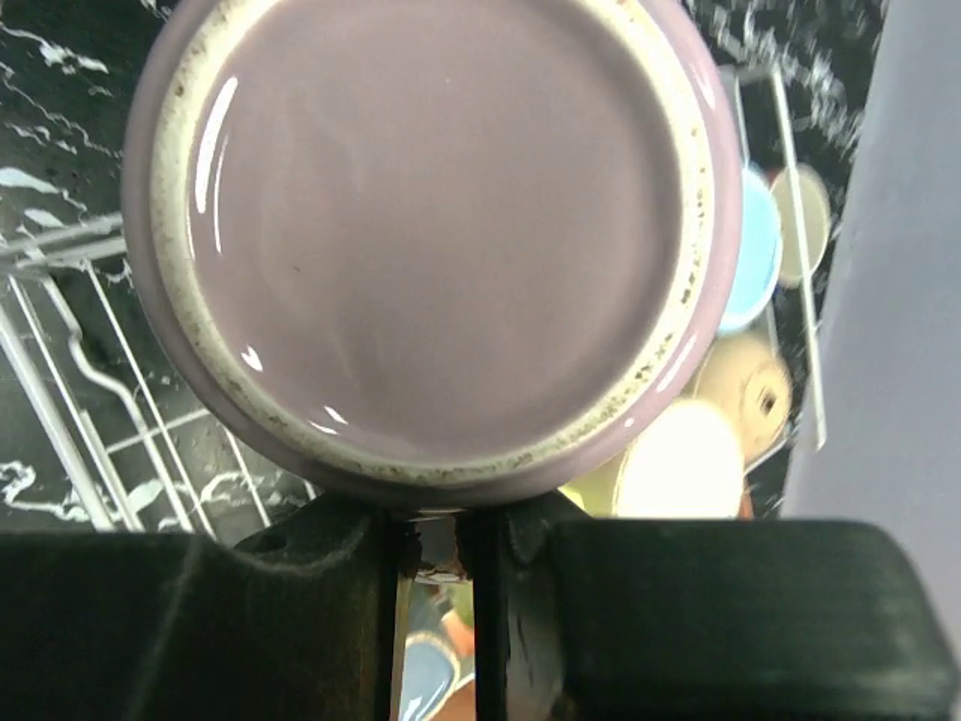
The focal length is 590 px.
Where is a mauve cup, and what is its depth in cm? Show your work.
Pixel: (431, 229)
Edge pixels: (129, 254), (736, 254)
Apparent span = 736 − 129 = 607 px
Physical span ≈ 8.0 cm
Distance = focal length × physical span ÷ apparent span = 590 × 8.0 ÷ 607 = 7.8 cm
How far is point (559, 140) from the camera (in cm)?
7.8
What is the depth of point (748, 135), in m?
0.541
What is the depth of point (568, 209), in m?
0.079
